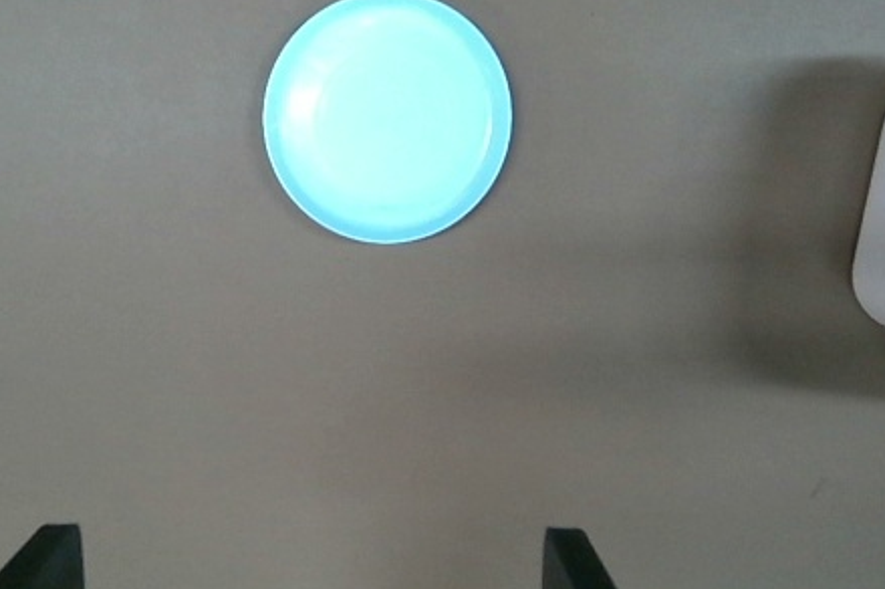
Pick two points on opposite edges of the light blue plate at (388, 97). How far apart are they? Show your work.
Physical size ≈ 18.4 cm
Opposite edges: (265, 118), (511, 118)
Size in pixels = 511 − 265 = 246 px
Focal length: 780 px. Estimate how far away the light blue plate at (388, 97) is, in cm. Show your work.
Depth = focal length × physical size ÷ size in pixels = 780 × 18.4 ÷ 246 = 58.3 cm
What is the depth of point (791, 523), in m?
0.638
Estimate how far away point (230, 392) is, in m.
0.640
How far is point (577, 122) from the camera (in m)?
0.595
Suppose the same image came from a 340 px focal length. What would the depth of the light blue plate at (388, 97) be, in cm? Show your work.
Depth = focal length × physical size ÷ size in pixels = 340 × 18.4 ÷ 246 = 25.4 cm
